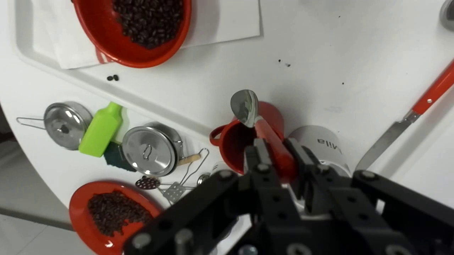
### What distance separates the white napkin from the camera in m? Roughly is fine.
That's 0.35 meters.

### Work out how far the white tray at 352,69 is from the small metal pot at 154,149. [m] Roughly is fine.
I get 0.32 meters.

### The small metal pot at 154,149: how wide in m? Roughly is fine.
Around 0.10 meters, I'd say.

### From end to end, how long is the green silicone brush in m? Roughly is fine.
around 0.10 meters

